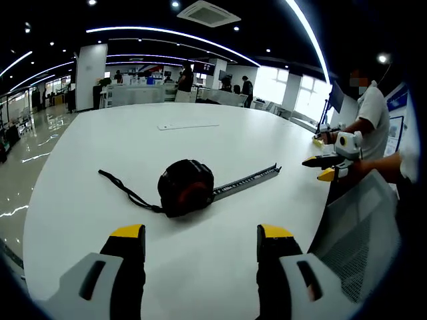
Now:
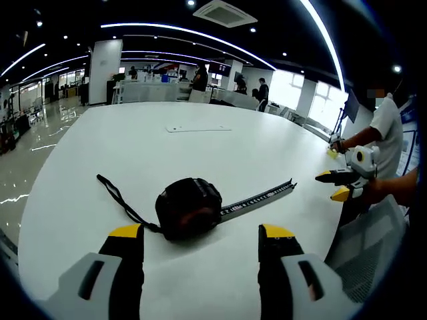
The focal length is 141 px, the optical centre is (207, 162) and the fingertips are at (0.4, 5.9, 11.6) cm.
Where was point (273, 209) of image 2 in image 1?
[262, 191]
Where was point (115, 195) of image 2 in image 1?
[117, 182]
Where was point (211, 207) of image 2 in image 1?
[205, 183]
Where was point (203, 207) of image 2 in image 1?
[198, 181]
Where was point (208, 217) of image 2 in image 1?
[203, 191]
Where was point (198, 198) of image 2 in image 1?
[194, 173]
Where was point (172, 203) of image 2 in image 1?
[173, 180]
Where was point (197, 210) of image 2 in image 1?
[193, 184]
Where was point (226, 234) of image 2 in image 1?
[220, 210]
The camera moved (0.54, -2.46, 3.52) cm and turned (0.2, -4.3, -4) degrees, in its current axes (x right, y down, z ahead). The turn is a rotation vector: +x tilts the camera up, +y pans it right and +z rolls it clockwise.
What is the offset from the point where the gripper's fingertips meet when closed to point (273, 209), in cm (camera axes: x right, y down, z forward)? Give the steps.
Match in image 1: (262, 191)
Lens distortion: too large to triangulate
Depth ~ 25.8 cm
Right of the camera ~ 13.7 cm
Down from the camera ~ 9.8 cm
Offset = (right, down, depth) - fingertips = (13.7, 9.8, 25.8) - (0.4, 5.9, 11.6) = (13.3, 3.9, 14.2) cm
Is that point where the fingertips would close? no
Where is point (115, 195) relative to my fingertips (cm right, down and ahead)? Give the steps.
Match in image 1: (117, 182)
Lens distortion: too large to triangulate
Depth ~ 19.1 cm
Right of the camera ~ -15.3 cm
Down from the camera ~ 5.4 cm
Offset = (right, down, depth) - fingertips = (-15.3, 5.4, 19.1) - (0.4, 5.9, 11.6) = (-15.7, -0.5, 7.5) cm
Is that point where the fingertips would close? no
